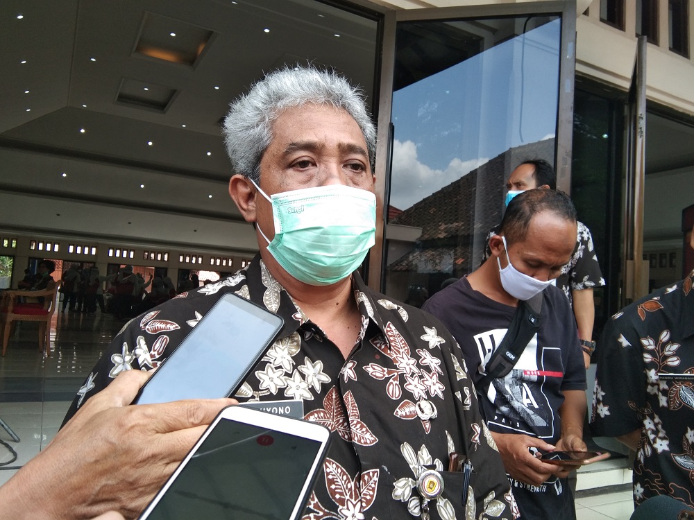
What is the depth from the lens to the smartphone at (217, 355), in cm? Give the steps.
Edge pixels: (239, 295), (143, 404)
Physical span across the view ≈ 14.4 cm
Span in pixels = sqrt((239 - 143)^2 + (404 - 295)^2) = 145 px
Focal length ≈ 620 px
Distance = focal length * physical span / span in pixels = 620 * 14.4 / 145 = 61.6 cm
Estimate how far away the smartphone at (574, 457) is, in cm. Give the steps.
Edge pixels: (540, 455), (608, 455)
Physical span across the view ≈ 14.7 cm
Span in pixels = 608 - 540 = 68 px
Distance = focal length * physical span / span in pixels = 620 * 14.7 / 68 = 134.0 cm
